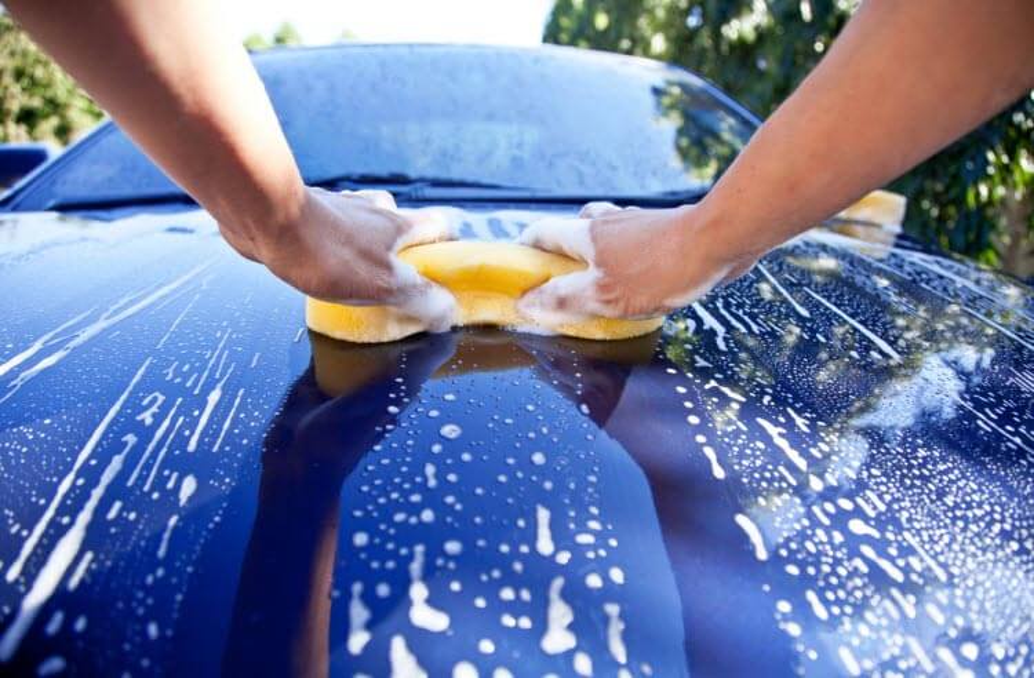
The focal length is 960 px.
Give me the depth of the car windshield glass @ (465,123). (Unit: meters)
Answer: 1.68
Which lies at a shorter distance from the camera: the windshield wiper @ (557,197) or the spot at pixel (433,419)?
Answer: spot at pixel (433,419)
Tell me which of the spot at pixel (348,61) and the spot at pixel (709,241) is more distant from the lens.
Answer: spot at pixel (348,61)
